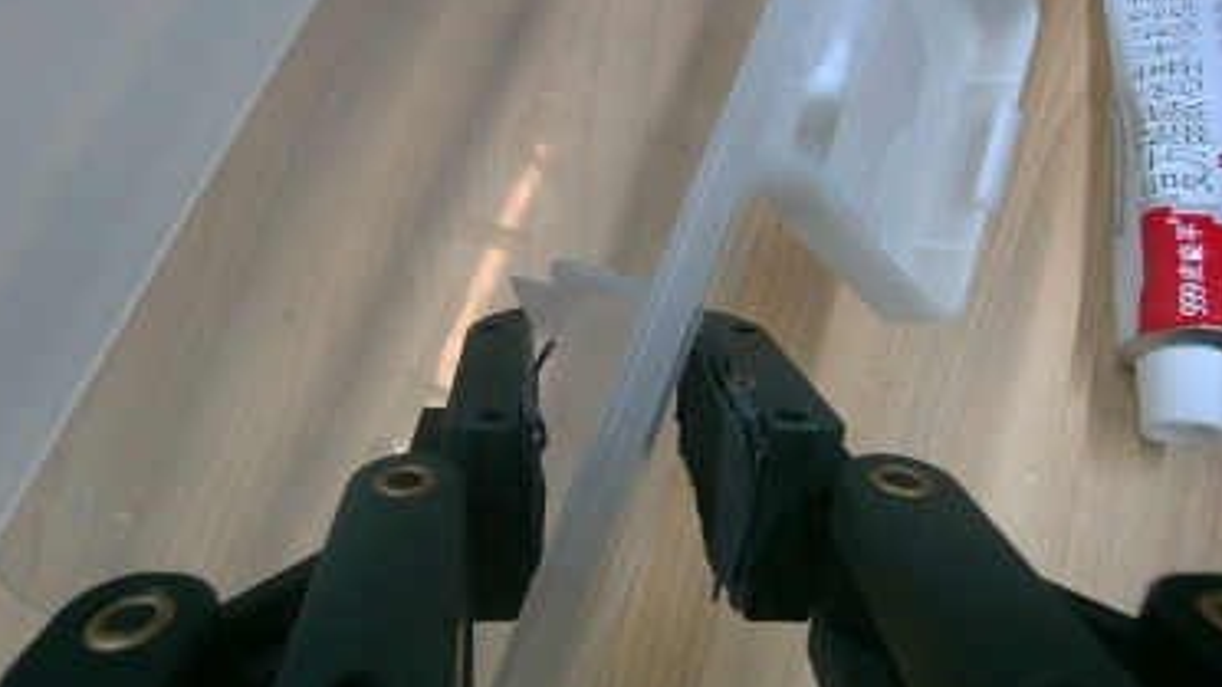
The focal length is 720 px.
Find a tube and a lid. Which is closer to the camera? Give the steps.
Tube: pixel (1180, 27), depth ≈ 16.7 cm
Lid: pixel (1184, 373), depth ≈ 13.9 cm
Comparison: 13.9 < 16.7
Closer to the camera: lid
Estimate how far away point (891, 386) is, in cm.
16.5
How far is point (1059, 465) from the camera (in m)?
0.154
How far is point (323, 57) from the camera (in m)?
0.230
